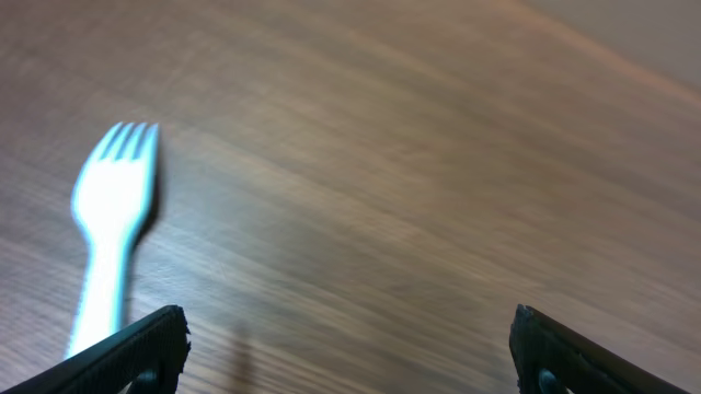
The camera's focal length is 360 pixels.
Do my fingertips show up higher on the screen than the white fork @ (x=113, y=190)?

No.

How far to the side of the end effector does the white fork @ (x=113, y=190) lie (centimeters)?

Estimate: 9.5 centimeters left.

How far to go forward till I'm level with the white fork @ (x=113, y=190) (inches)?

About 2.3 inches along the axis.

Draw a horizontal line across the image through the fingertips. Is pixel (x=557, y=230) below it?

No.

